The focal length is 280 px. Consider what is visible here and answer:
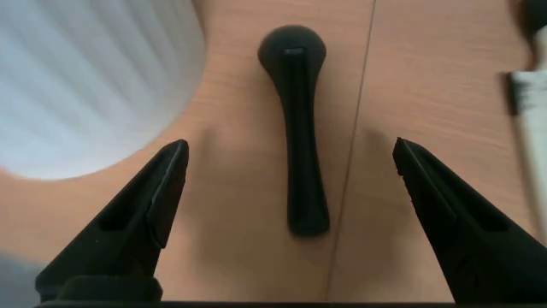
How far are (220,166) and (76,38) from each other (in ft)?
0.340

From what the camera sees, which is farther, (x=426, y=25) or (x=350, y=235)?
(x=426, y=25)

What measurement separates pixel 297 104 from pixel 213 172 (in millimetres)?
70

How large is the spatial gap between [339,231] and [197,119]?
0.405 ft

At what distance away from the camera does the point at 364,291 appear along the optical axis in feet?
0.491

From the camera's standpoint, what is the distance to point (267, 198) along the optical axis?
174mm

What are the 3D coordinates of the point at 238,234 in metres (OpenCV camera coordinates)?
(-0.020, 0.048, 0.166)

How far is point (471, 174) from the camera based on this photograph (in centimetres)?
17.6

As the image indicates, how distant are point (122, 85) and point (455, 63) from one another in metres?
0.237

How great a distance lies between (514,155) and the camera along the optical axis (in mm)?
179

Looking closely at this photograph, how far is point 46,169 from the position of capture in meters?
0.165

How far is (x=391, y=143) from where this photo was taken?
0.618 ft

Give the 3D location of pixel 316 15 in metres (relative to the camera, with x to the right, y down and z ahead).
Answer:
(0.040, -0.124, 0.251)

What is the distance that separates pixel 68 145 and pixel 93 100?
3.5 centimetres

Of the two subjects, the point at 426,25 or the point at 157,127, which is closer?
the point at 157,127

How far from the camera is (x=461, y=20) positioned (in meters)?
0.241

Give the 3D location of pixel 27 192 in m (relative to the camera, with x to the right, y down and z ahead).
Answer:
(-0.162, 0.026, 0.183)

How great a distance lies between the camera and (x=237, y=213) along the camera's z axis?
0.561ft

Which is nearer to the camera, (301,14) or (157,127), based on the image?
(157,127)

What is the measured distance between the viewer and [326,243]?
0.161m

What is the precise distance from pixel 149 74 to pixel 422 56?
0.673ft
